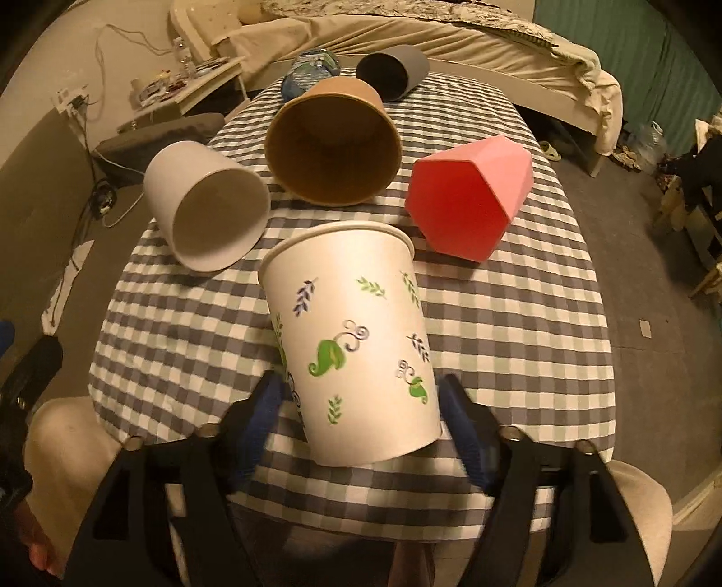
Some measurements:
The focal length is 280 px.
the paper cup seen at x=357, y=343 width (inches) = 2.2
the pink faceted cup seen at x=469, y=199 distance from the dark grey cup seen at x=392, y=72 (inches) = 10.2
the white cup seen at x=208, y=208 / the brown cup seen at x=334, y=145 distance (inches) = 4.7
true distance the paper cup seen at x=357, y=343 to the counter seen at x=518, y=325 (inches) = 4.4
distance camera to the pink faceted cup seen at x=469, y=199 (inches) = 5.1
